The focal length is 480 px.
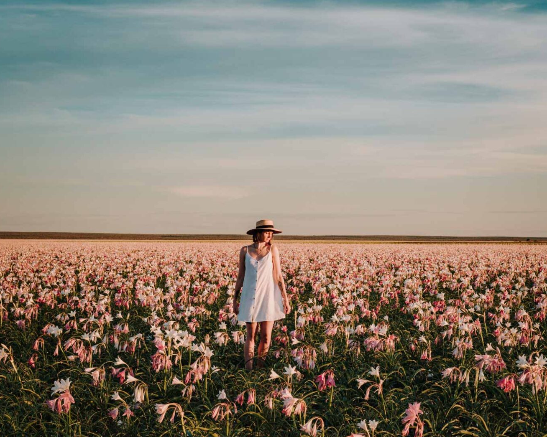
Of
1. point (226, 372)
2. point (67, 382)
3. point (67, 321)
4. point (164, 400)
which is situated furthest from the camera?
point (67, 321)

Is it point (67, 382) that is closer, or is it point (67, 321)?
point (67, 382)

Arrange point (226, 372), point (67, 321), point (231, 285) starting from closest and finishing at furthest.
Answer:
point (226, 372), point (67, 321), point (231, 285)

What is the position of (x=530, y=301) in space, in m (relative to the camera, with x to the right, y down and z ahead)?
(9.26, 3.00, 17.30)

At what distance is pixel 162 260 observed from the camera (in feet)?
89.2

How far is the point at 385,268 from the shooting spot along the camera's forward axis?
24151 mm

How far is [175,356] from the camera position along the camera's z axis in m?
9.36

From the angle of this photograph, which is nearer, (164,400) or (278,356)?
(164,400)

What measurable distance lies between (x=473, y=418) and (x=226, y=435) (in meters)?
3.22

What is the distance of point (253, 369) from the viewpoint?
8.68 meters

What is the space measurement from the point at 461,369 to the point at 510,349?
4.71 feet

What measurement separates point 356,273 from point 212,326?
9.53 m

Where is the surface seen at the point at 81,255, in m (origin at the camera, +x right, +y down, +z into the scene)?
(-13.43, 2.61, 32.98)

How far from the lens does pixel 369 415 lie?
646 cm

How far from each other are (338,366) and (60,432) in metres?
4.85

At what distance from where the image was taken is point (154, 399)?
7.40 meters

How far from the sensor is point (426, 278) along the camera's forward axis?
69.9 feet

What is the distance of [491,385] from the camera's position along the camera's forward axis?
7510 mm

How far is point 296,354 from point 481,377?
2.65 metres

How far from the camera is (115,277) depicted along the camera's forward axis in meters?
18.4

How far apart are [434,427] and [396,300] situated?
10.5m

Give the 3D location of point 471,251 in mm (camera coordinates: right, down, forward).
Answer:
(17281, 2918, 41786)

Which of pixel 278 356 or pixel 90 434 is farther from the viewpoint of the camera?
pixel 278 356
